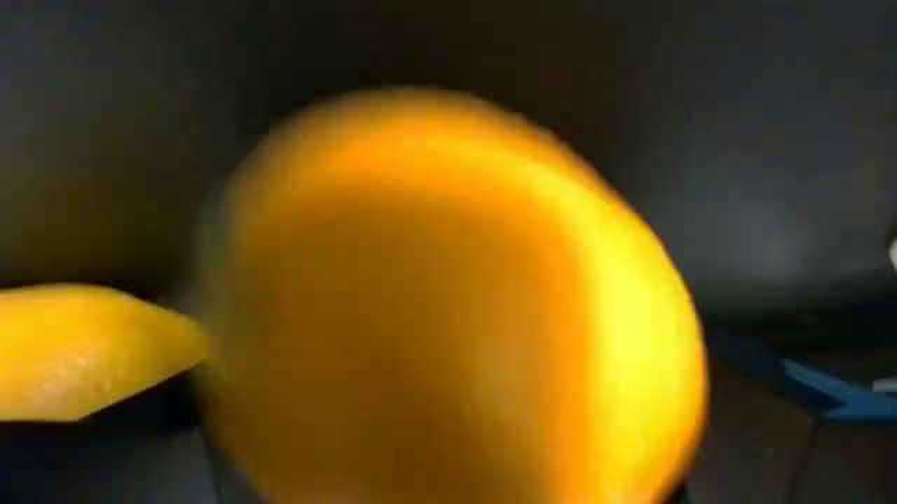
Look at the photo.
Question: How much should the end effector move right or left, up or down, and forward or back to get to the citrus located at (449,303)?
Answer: Left: 1.0 centimeters, up: 2.8 centimeters and back: 4.1 centimeters.

